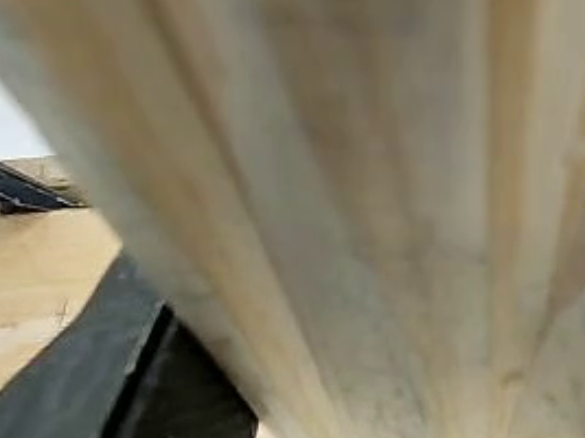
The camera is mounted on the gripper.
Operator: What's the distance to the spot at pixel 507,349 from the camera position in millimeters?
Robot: 61 mm
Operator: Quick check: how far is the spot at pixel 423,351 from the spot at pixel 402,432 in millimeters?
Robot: 15 mm
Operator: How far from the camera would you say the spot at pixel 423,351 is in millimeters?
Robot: 62 mm
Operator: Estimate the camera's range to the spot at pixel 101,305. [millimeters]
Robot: 72 mm
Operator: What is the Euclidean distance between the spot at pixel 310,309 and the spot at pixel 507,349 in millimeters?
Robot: 19 mm
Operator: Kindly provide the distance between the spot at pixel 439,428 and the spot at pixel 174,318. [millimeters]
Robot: 29 mm
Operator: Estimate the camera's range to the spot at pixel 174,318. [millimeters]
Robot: 69 mm
